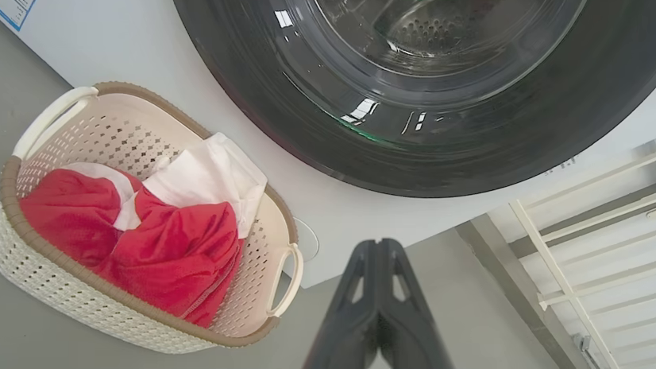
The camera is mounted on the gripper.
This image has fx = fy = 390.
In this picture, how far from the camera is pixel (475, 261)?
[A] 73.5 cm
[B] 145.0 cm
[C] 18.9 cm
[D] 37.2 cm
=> [B]
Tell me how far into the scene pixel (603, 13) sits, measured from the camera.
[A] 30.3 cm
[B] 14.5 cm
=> [A]
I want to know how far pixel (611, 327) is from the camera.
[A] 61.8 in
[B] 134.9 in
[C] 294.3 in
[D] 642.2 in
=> [A]
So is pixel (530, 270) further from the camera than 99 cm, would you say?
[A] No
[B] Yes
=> [B]
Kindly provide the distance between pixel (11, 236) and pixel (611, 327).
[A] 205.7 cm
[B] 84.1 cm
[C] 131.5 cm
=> [A]
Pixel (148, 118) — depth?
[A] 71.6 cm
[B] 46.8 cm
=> [B]
